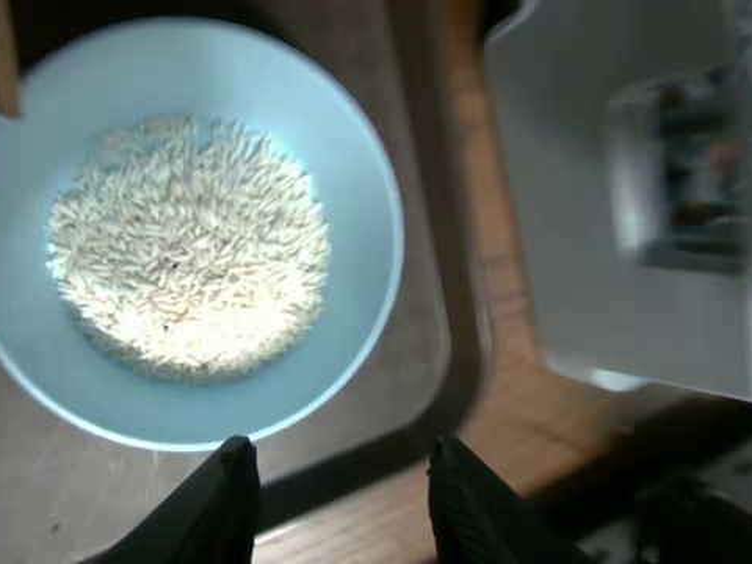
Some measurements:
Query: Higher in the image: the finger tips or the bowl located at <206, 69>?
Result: The bowl located at <206, 69>
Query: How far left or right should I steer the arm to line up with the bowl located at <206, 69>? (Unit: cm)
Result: Left 3.9cm
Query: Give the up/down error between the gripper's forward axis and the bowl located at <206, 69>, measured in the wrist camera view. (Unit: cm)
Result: Up 6.3cm
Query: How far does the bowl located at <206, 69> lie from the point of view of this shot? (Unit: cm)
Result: Approx. 15.2cm
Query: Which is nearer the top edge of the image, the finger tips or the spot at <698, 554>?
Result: The finger tips
